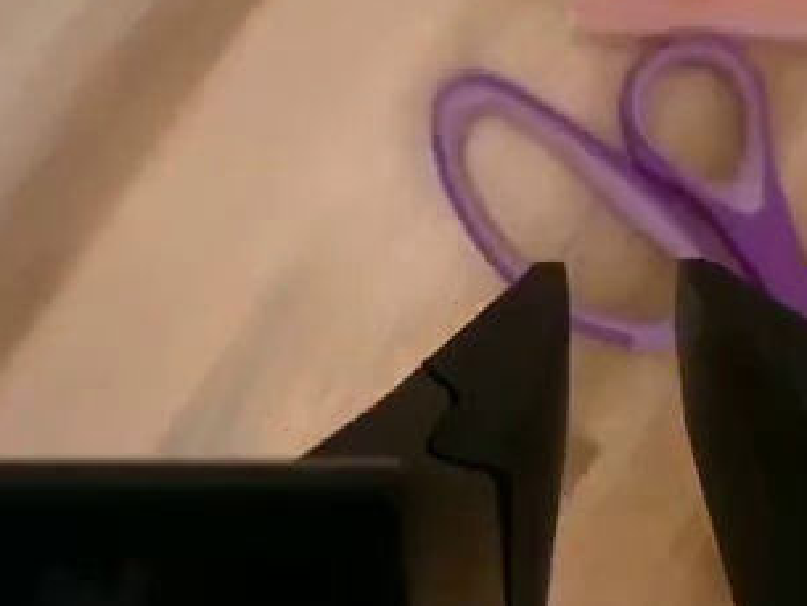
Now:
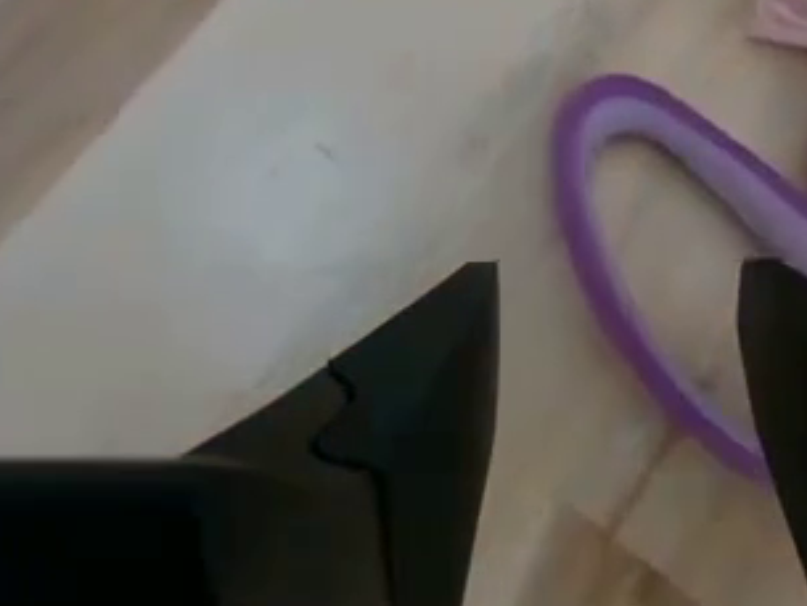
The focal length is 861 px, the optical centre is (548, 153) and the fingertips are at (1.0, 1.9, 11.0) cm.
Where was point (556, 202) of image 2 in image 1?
[435, 161]
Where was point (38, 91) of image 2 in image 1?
[122, 126]
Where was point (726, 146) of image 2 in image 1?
[543, 114]
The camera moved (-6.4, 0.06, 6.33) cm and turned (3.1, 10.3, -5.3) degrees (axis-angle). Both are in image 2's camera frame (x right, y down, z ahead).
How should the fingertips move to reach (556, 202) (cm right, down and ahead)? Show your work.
In image 1: (435, 161)
Lens distortion: small
Without the rotation = (435, 161) rotated by (-3.1, -10.3, 5.3) degrees = (269, 191)
Shift in x = 269 - 556 = -287 px
Pixels from centre = 269 - 548 = -279 px
Depth = (focal length * move right - pixels from centre * move ahead) / shift = (861 * (-6.4) - (-279) * 6.33) / (-287) = (-5510.4 - (-1766.07)) / (-287) = -3744.33 / (-287) = 13.0 cm
Right of the camera = (x - centre x) * depth / focal length = (556 - 548) * 13.0 / 861 = 0.1 cm
Down from the camera = (y - centre y) * depth / focal length = (202 - 153) * 13.0 / 861 = 0.7 cm
Offset = (right, down, depth) - fingertips = (0.1, 0.7, 13.0) - (1.0, 1.9, 11.0) = (-0.9, -1.2, 2.0) cm
Would closing now pinch that exact spot? no
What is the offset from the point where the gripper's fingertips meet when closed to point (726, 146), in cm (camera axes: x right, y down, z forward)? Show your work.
In image 1: (543, 114)
Lens distortion: small
Without the rotation = (543, 114) rotated by (-3.1, -10.3, 5.3) degrees = (388, 153)
Shift in x = 388 - 726 = -338 px
Pixels from centre = 388 - 548 = -160 px
Depth = (focal length * move right - pixels from centre * move ahead) / shift = (861 * (-6.4) - (-160) * 6.33) / (-338) = (-5510.4 - (-1012.8)) / (-338) = -4497.6 / (-338) = 13.3 cm
Right of the camera = (x - centre x) * depth / focal length = (726 - 548) * 13.3 / 861 = 2.7 cm
Down from the camera = (y - centre y) * depth / focal length = (146 - 153) * 13.3 / 861 = -0.1 cm
Offset = (right, down, depth) - fingertips = (2.7, -0.1, 13.3) - (1.0, 1.9, 11.0) = (1.7, -2.0, 2.3) cm
Would closing now pinch that exact spot? no
